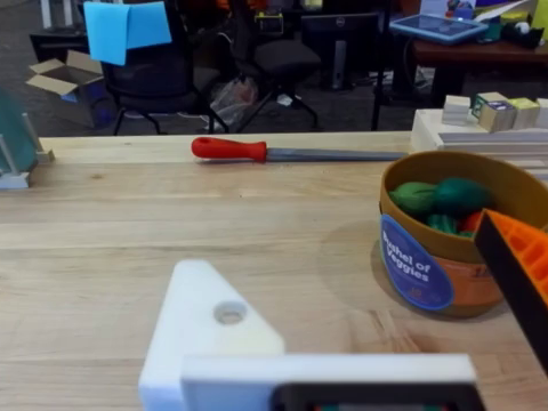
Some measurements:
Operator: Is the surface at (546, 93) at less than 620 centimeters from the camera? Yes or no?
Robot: Yes
